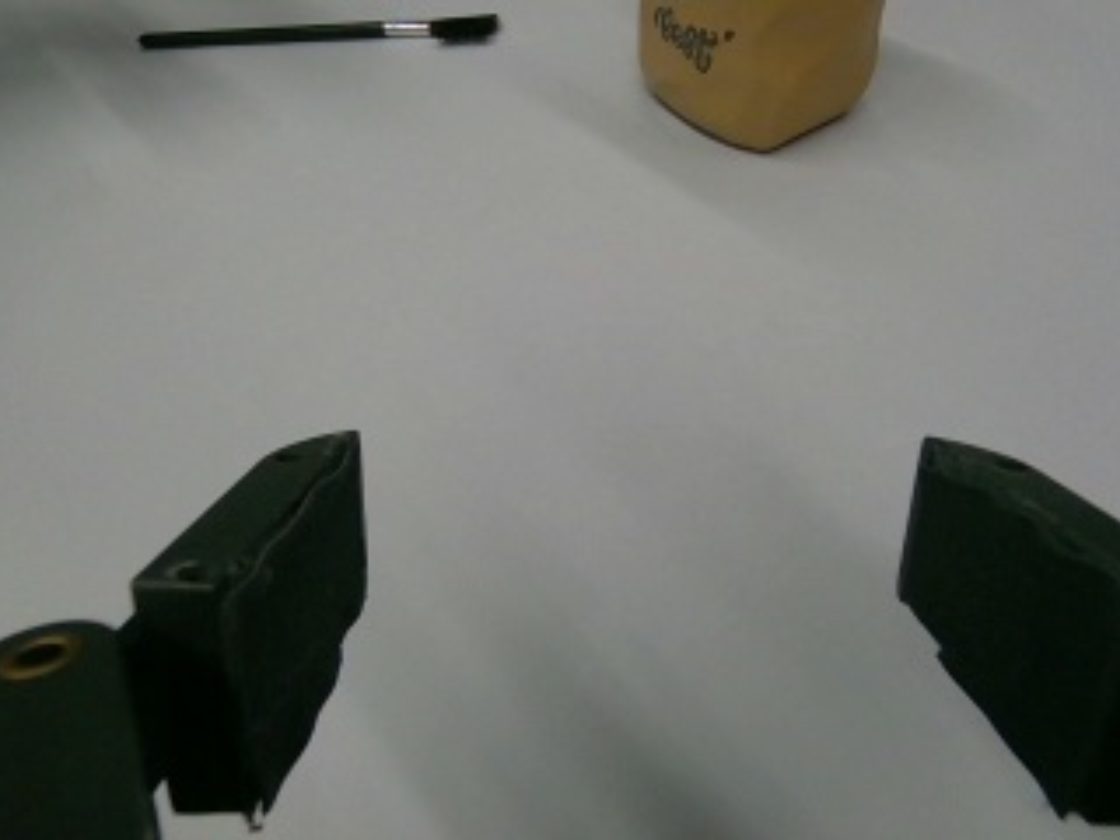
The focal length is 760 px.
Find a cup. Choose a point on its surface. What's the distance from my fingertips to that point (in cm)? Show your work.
Where the fingertips would meet: at (618, 478), depth ≈ 11.2 cm
Cup: at (764, 71), depth ≈ 23.8 cm
Ahead = object depth - fingertip depth = 23.8 - 11.2 = 12.6 cm
Right of the fingertips ≈ 5.6 cm
Down from the fingertips ≈ -11.9 cm
Distance = sqrt(ahead^2 + right^2 + down^2) = sqrt(12.6^2 + 5.6^2 + (-11.9)^2) = 18.2 cm
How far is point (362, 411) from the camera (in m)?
0.206
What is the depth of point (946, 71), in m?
0.280
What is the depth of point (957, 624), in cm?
9.0
